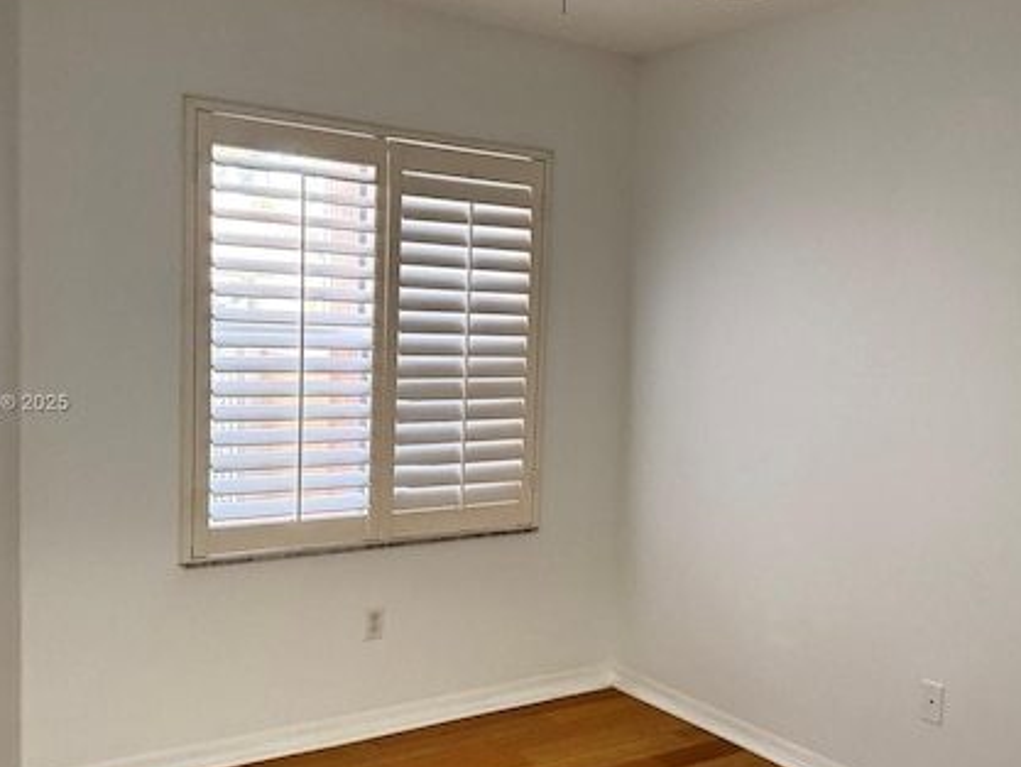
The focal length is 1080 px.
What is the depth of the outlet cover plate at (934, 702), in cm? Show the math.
Endpoints: (933, 680), (931, 725)
True span ≈ 12.4 cm
Span in pixels = √((933 - 931)² + (725 - 680)²) = 45 px
Depth = focal length · true span / span in pixels = 1080 · 12.4 / 45 = 297.6 cm
